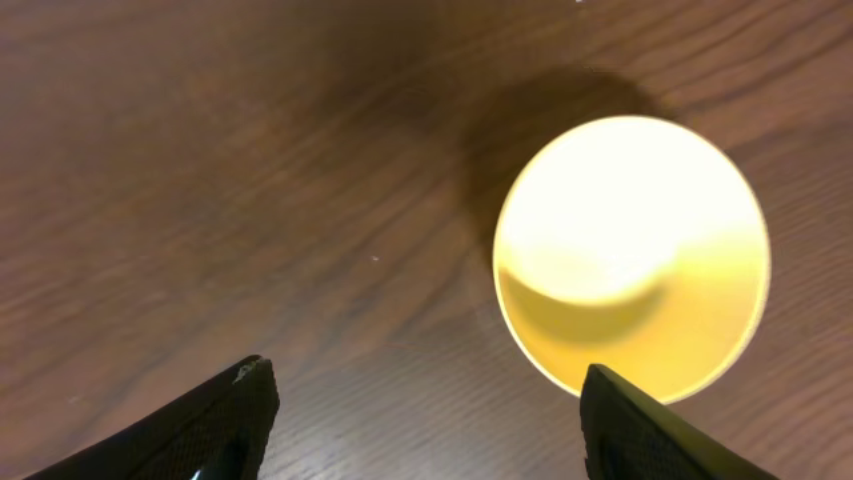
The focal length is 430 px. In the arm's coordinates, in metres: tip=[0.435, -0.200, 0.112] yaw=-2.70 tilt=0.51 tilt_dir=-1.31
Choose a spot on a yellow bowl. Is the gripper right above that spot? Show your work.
Yellow bowl: at (632, 259)
Where the gripper would land: (398, 326)
Gap right in the image ≈ 0.120 m
Gap up in the image ≈ 0.035 m
Image right, in the arm's axes = (cos(yaw), sin(yaw)) = (cos(-2.70), sin(-2.70)) = (-0.904, -0.427)
Image up, in the arm's axes = (-sin(yaw), cos(yaw)) = (0.427, -0.904)
Move = gap right × image right + gap up × image up = 0.120 × (-0.904, -0.427) + 0.035 × (0.427, -0.904) = (-0.094, -0.083) m
New position = tip + move = (0.435, -0.200) + (-0.094, -0.083) = (0.341, -0.283) m
Distance to move = √((-0.094)² + (-0.083)²) = 0.125 m
Lined up (within 0.02 m)? 0.125 ≥ 0.02, so no
